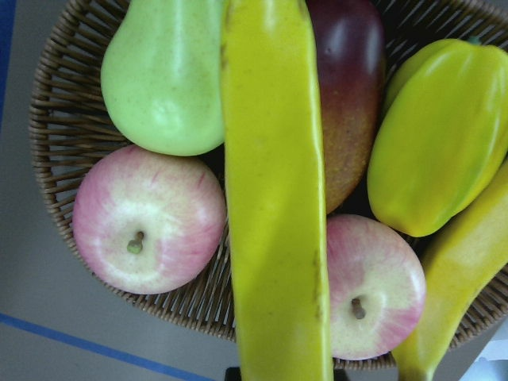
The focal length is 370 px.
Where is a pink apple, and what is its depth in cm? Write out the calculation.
Pixel: (148, 220)
Endpoints: (74, 206), (220, 236)
Span in pixels = sqrt((220 - 74)^2 + (236 - 206)^2) = 149 px
Physical span: about 8.1 cm
Distance from the camera = focal length * physical span / span in pixels = 370 * 8.1 / 149 = 20.1 cm
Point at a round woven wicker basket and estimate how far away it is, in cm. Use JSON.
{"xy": [73, 132], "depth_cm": 22.8}
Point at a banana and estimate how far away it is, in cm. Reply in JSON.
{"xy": [466, 254], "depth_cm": 21.5}
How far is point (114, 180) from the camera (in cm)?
18.9
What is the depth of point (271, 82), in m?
0.125
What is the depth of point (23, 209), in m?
0.278
